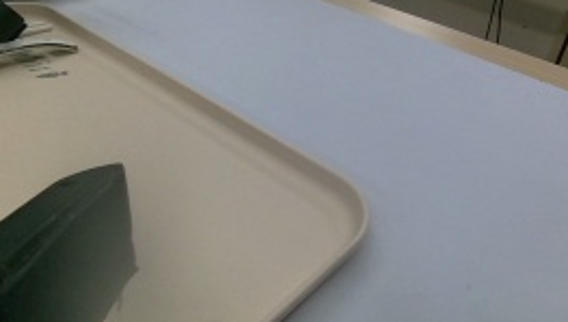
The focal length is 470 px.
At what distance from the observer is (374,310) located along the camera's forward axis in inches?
7.73

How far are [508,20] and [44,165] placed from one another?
145.7 centimetres

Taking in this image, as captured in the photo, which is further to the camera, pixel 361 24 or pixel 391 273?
pixel 361 24

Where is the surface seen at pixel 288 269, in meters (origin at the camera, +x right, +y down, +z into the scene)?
(0.002, 0.048, 0.209)

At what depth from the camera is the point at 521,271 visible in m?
0.22

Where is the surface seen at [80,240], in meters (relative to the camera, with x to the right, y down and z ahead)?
(-0.031, 0.012, 0.074)

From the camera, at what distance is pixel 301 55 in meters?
0.39

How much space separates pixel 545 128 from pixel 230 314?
0.26 m

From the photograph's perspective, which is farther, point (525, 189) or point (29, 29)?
point (29, 29)

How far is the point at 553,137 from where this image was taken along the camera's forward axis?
0.31 meters

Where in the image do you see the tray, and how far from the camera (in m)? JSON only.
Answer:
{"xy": [217, 182], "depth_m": 0.253}

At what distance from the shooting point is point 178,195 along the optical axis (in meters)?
0.24

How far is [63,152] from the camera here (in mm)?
267

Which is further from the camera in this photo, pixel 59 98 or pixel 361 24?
pixel 361 24

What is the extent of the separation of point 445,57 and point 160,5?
0.27 metres

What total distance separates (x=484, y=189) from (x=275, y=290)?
0.14m

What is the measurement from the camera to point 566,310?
199mm

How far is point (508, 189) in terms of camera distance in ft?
0.86
